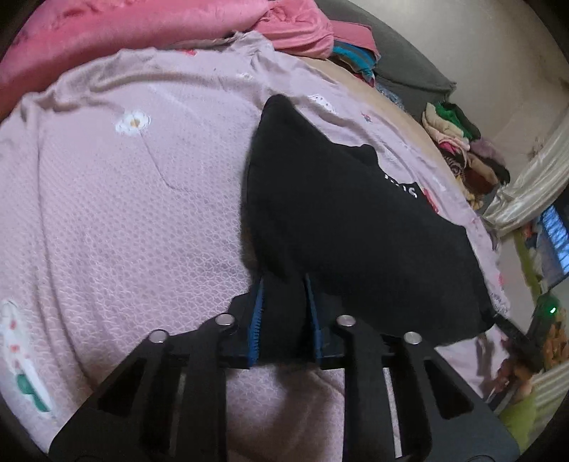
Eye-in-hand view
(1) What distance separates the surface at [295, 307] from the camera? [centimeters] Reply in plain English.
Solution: Along the camera's viewing axis, the surface at [295, 307] is 10.9 cm out.
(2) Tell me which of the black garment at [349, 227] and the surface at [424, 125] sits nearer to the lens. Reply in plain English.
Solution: Of the black garment at [349, 227] and the surface at [424, 125], the lower depth value goes to the black garment at [349, 227].
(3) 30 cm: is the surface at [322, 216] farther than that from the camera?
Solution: no
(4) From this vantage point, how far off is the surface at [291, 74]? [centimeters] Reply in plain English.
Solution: The distance between the lens and the surface at [291, 74] is 33.6 cm.
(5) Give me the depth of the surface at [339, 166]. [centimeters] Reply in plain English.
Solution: The surface at [339, 166] is at a depth of 18.7 cm.
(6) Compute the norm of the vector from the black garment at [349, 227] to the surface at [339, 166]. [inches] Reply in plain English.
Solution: From the black garment at [349, 227] to the surface at [339, 166] it is 2.5 in.
